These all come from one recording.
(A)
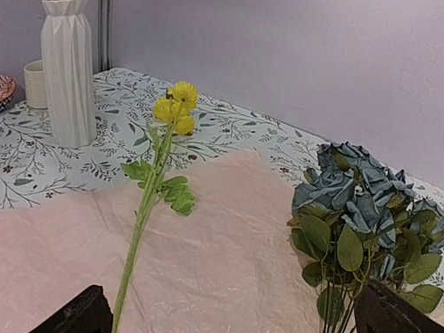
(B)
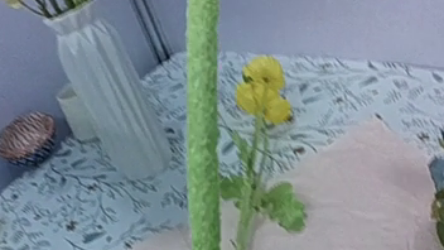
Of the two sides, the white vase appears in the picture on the left.
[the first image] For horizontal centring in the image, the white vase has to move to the right.
